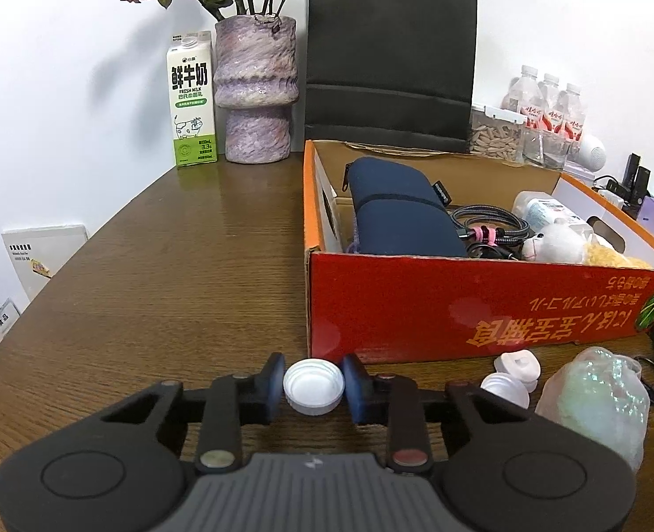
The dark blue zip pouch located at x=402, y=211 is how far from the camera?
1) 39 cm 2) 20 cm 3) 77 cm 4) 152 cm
2
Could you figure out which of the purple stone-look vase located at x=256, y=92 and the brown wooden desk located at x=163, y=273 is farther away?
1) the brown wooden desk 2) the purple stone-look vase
2
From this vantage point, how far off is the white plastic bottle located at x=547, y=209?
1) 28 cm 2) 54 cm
1
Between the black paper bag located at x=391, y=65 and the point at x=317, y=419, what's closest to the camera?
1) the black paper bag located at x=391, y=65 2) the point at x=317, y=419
2
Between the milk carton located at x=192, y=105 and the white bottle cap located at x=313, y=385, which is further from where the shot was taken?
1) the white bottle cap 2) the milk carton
2
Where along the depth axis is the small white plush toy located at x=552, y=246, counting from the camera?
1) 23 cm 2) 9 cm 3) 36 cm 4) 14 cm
1
